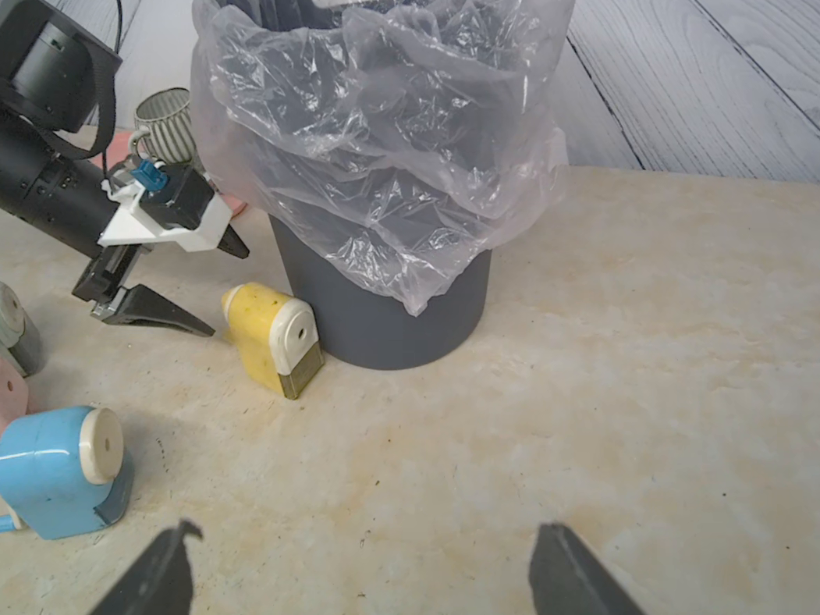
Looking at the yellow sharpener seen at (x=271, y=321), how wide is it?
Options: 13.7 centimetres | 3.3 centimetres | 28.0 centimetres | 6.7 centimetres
6.7 centimetres
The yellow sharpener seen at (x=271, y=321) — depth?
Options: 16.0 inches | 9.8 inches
16.0 inches
